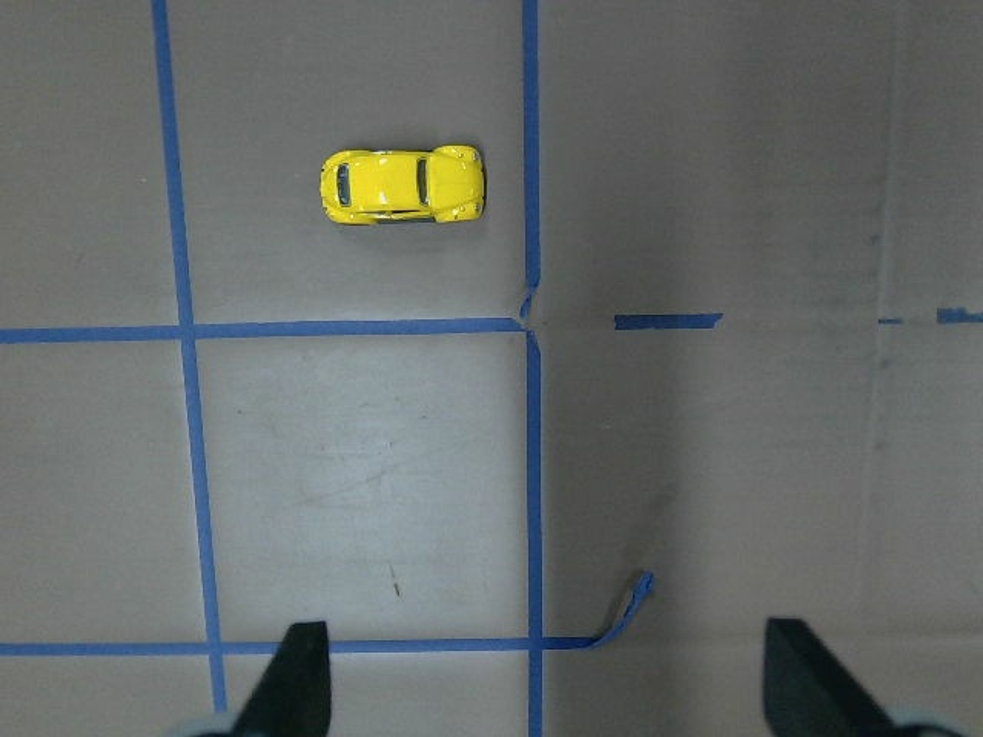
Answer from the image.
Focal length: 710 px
The alignment correction needed for the yellow beetle car in the gripper's frame is 90 mm left and 141 mm up.
Measured along the approach axis, the fingertips are short of the yellow beetle car by 299 mm.
